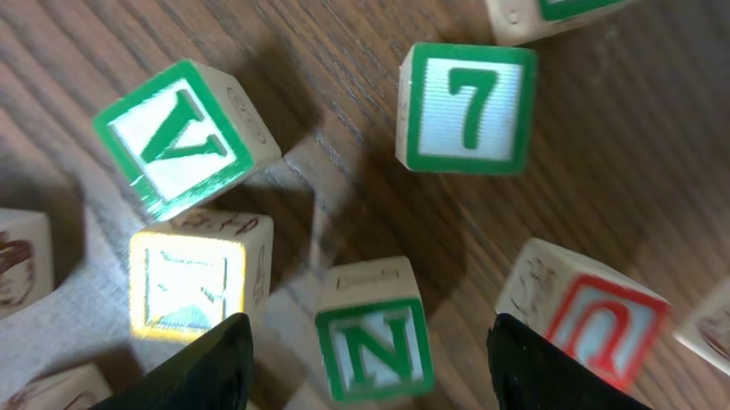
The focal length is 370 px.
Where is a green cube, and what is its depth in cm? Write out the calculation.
Location: (468, 83)
Edge pixels: (462, 172), (470, 45)
Size in the image = sqrt((470 - 462)**2 + (172 - 45)**2) = 127 px
Real size ~ 3.0 cm
Distance = focal length * real size / size in the image = 370 * 3.0 / 127 = 8.7 cm
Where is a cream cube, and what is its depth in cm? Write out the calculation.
Location: (26, 263)
Edge pixels: (26, 211), (26, 305)
Size in the image = 305 - 211 = 94 px
Real size ~ 3.1 cm
Distance = focal length * real size / size in the image = 370 * 3.1 / 94 = 12.2 cm
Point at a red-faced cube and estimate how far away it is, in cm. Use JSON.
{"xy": [594, 312], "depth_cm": 9.9}
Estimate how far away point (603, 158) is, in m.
0.12
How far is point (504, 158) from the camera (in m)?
0.09
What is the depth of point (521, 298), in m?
0.12
